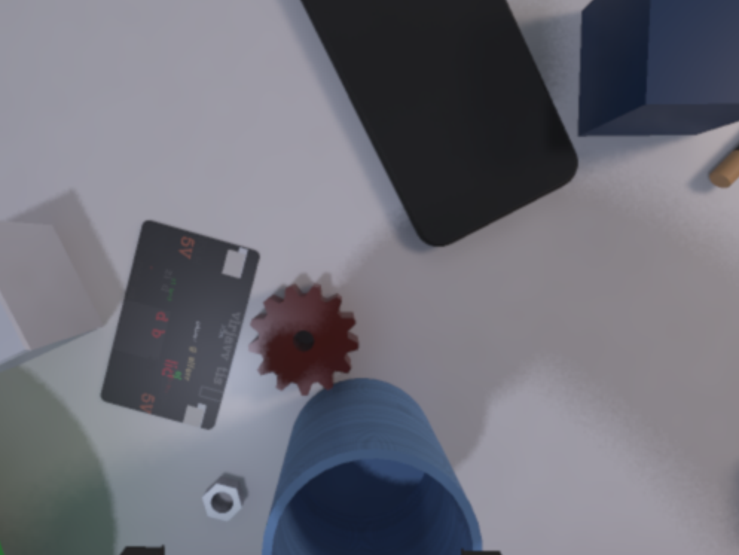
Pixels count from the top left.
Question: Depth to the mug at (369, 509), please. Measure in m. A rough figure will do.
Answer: 0.24

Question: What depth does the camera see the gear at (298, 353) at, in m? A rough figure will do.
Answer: 0.22

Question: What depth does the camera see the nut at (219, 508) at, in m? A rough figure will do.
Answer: 0.24

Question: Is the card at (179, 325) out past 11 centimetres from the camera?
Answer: yes

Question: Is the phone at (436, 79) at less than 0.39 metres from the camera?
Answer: yes

